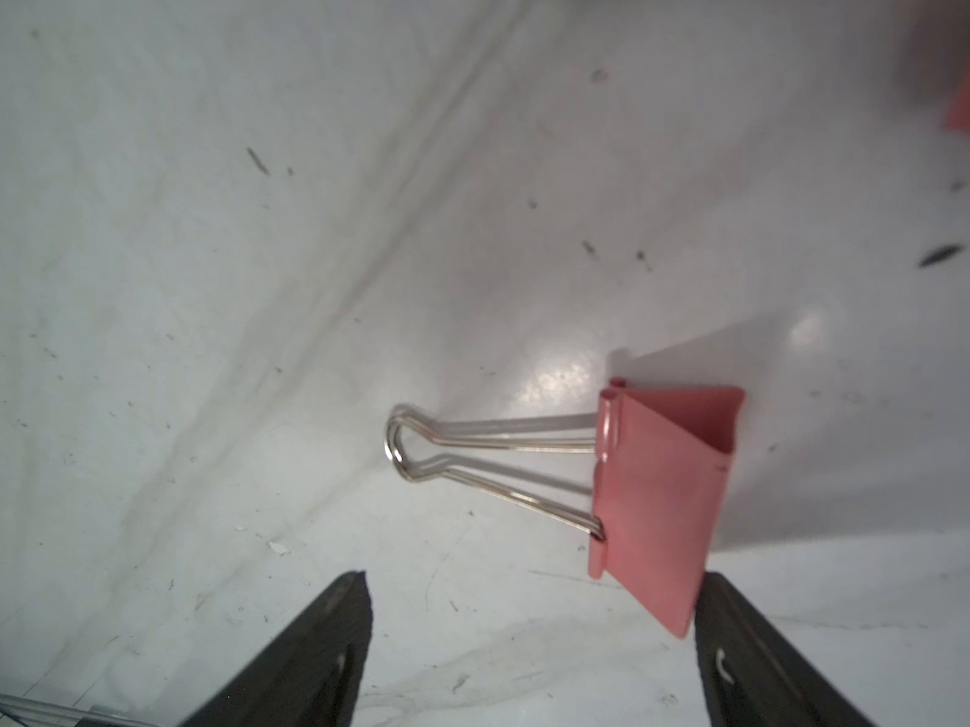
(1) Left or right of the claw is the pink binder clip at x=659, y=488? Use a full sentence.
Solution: With respect to the fingers, the pink binder clip at x=659, y=488 is located on the right.
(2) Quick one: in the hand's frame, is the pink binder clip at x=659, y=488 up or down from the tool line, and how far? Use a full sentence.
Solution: Seen from the wrist camera, the pink binder clip at x=659, y=488 sits off the gripper axis vertically, at 28 millimeters up.
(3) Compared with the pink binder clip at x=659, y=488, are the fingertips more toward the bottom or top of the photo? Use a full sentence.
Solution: The fingertips are closer to the bottom edge than the pink binder clip at x=659, y=488.
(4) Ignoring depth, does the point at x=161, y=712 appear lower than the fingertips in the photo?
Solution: Yes.
